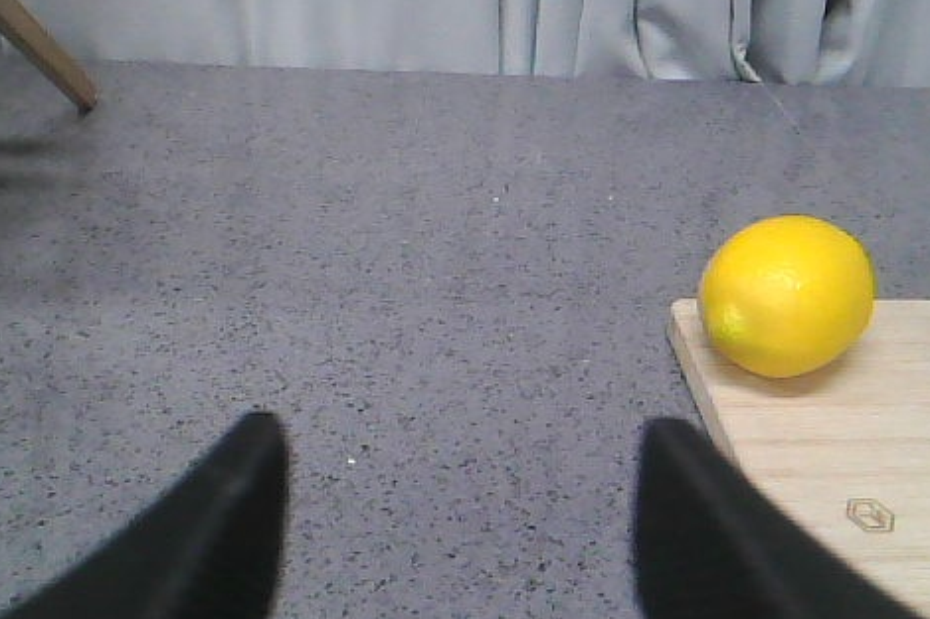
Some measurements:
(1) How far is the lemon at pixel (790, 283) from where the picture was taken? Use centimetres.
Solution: 40.2
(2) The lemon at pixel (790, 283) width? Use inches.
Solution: 2.8
